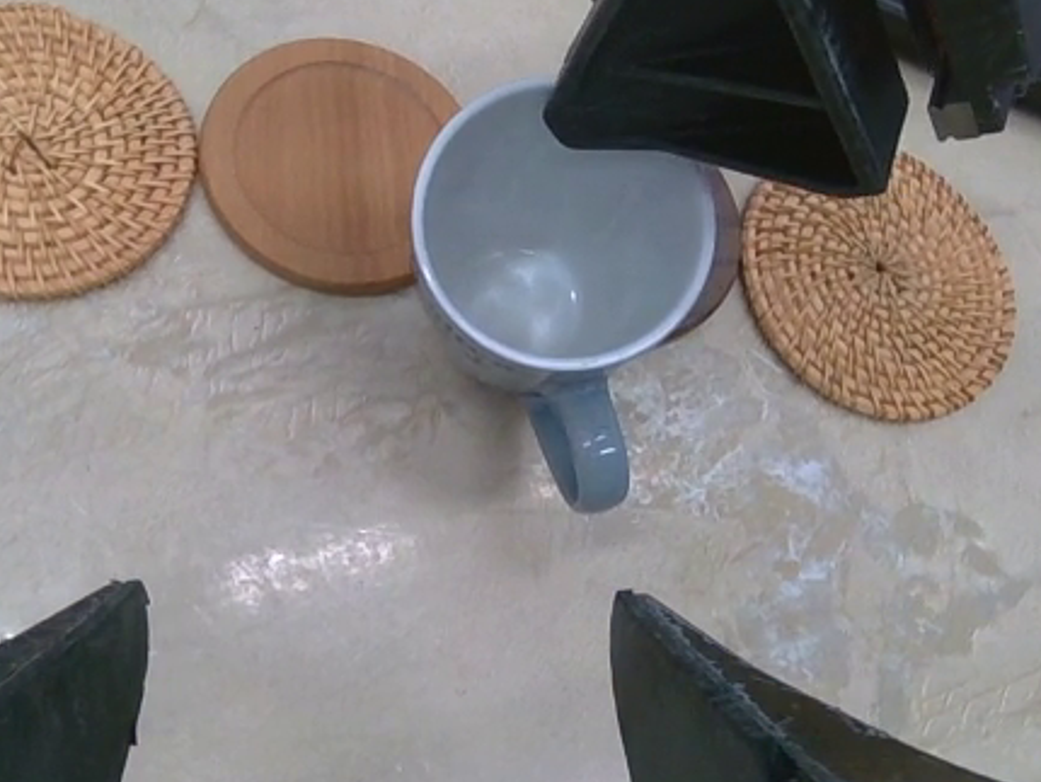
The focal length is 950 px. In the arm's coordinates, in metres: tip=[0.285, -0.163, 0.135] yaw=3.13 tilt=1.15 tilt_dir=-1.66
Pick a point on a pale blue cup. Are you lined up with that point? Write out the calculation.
Pale blue cup: at (562, 257)
Going straight down, the gripper lands at: (321, 671)
Error right in the picture ≈ 0.059 m
Error up in the picture ≈ 0.107 m
Picture right, in the arm's axes = (cos(yaw), sin(yaw)) = (cos(3.13), sin(3.13)) = (-1.000, 0.012)
Picture up, in the arm's axes = (-sin(yaw), cos(yaw)) = (-0.012, -1.000)
Move = error right · picture right + error up · picture up = 0.059 · (-1.000, 0.012) + 0.107 · (-0.012, -1.000) = (-0.060, -0.106) m
Goal = tip + move = (0.285, -0.163) + (-0.060, -0.106) = (0.225, -0.269) m
Length of the move = √((-0.060)² + (-0.106)²) = 0.122 m
Lined up (within 0.02 m)? 0.122 ≥ 0.02, so no
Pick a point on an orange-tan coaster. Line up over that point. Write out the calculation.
Orange-tan coaster: at (22, 153)
Going straight down, the gripper lands at: (321, 671)
Error right in the picture ≈ -0.095 m
Error up in the picture ≈ 0.148 m
Picture right, in the arm's axes = (cos(yaw), sin(yaw)) = (cos(3.13), sin(3.13)) = (-1.000, 0.012)
Picture up, in the arm's axes = (-sin(yaw), cos(yaw)) = (-0.012, -1.000)
Move = error right · picture right + error up · picture up = -0.095 · (-1.000, 0.012) + 0.148 · (-0.012, -1.000) = (0.093, -0.149) m
Goal = tip + move = (0.285, -0.163) + (0.093, -0.149) = (0.378, -0.312) m
Length of the move = √(0.093² + (-0.149)²) = 0.176 m
Lined up to begin with (within 0.02 m)? 0.176 ≥ 0.02, so no
